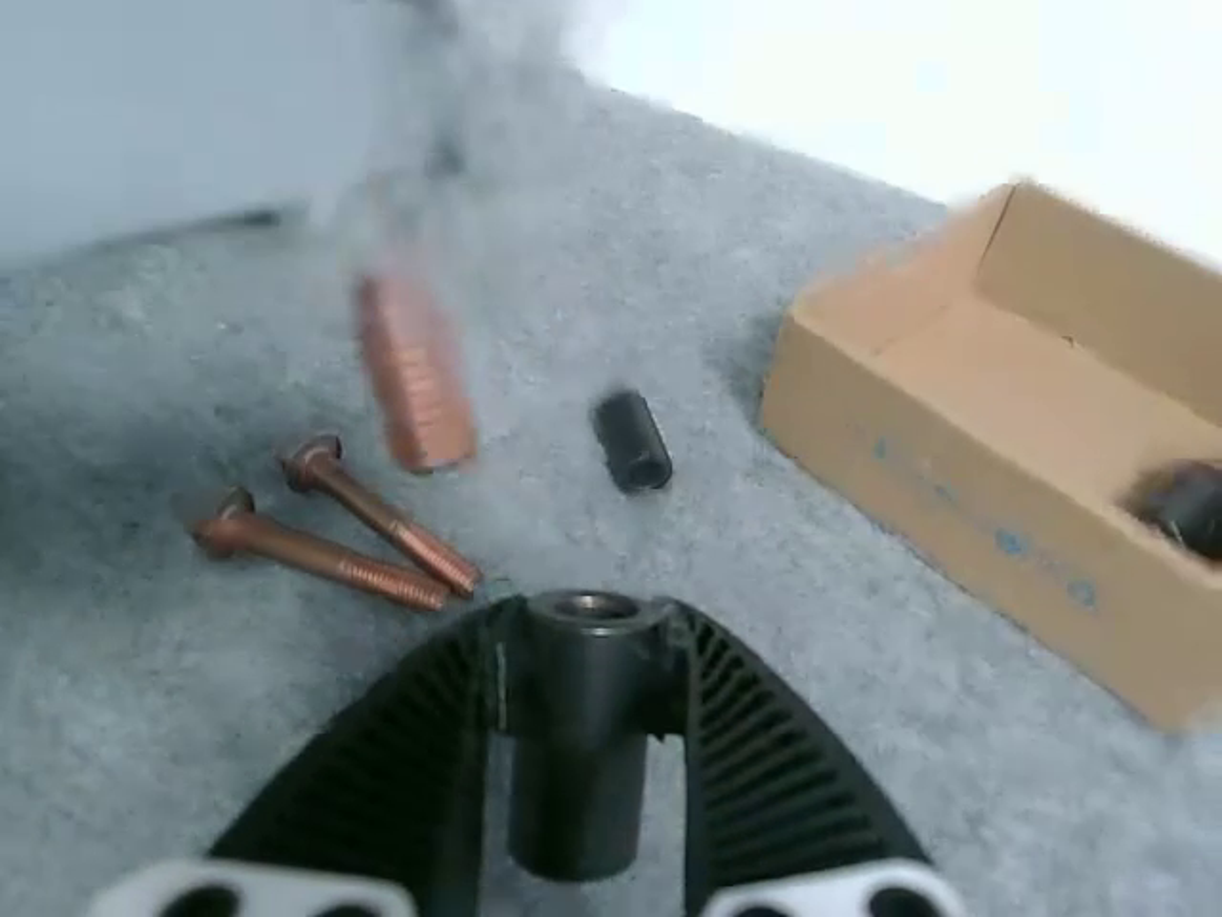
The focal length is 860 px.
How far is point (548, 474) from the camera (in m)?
0.275
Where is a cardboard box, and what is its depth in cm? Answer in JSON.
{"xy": [986, 386], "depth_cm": 32.8}
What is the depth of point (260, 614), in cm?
23.0
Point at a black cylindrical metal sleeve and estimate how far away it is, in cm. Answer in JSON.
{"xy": [638, 459], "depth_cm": 26.4}
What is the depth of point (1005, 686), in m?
0.235
